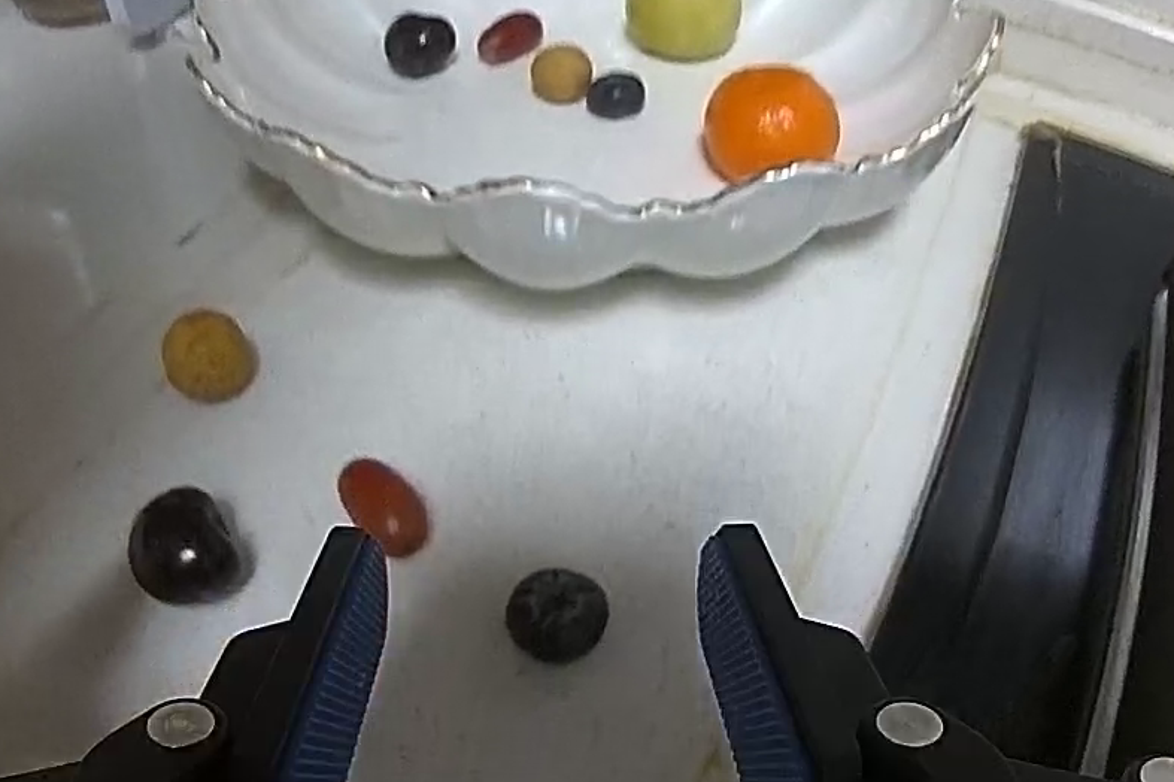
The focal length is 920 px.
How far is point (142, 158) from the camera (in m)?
0.358
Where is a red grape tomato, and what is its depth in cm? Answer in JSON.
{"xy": [384, 503], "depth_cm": 21.3}
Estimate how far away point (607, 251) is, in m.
0.228
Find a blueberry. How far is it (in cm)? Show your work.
Position in the image: (555, 615)
Endpoints: (507, 600), (605, 632)
Apparent size = sqrt((605 - 507)^2 + (632 - 600)^2) = 103 px
Actual size ≈ 2.2 cm
Depth = focal length * actual size / apparent size = 920 * 2.2 / 103 = 19.7 cm
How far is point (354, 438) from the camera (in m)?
0.245
